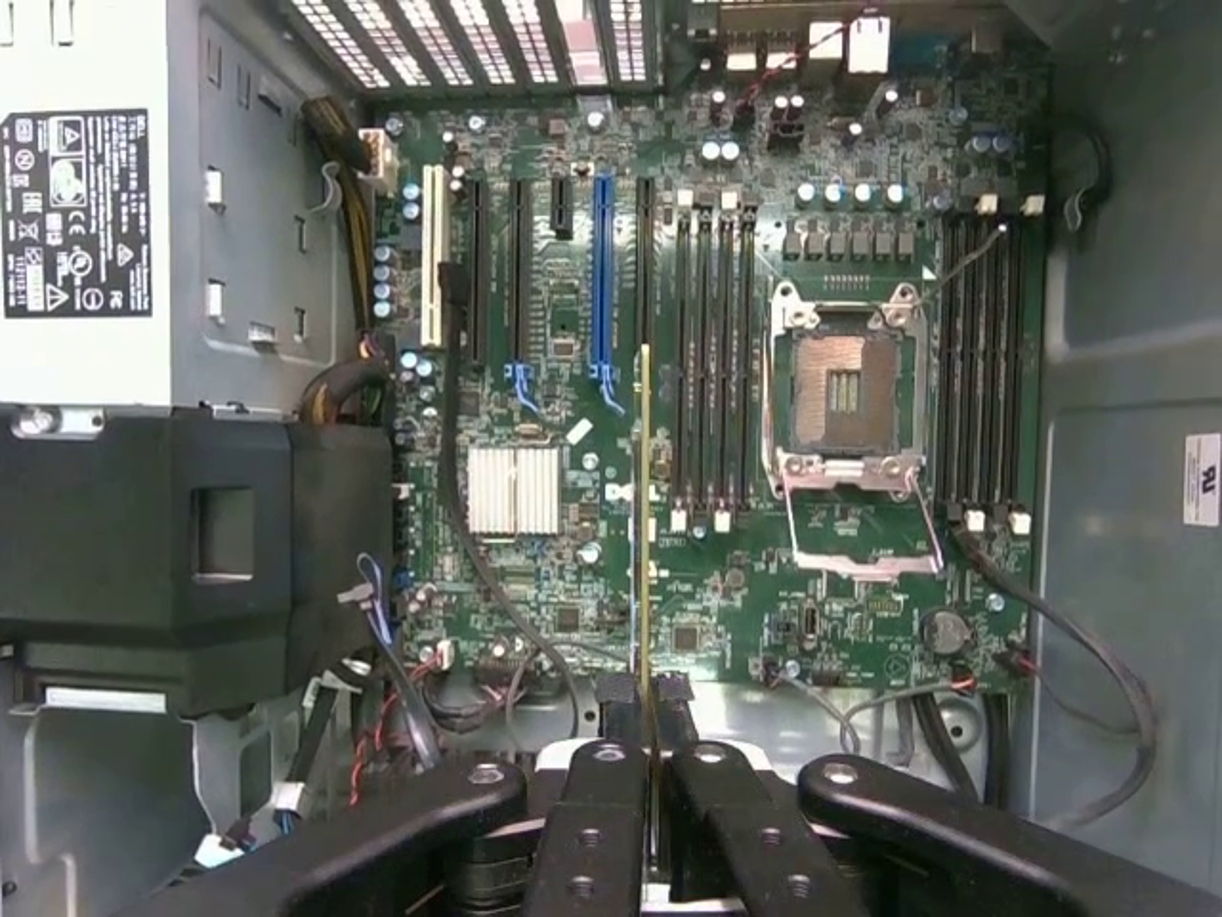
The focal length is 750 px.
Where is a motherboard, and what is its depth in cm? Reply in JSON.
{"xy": [753, 300], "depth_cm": 36.0}
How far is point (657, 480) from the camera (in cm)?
36.8
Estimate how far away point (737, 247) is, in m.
0.36
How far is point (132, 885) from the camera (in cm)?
32.0
